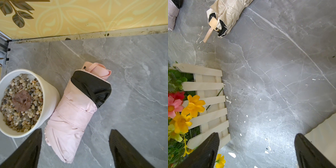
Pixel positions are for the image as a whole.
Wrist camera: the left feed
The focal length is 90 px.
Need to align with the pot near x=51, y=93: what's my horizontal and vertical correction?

Left 3.7 cm / up 0.1 cm.

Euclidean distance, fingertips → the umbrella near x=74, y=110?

About 5.6 cm.

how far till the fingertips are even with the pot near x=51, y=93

About 6.9 cm.

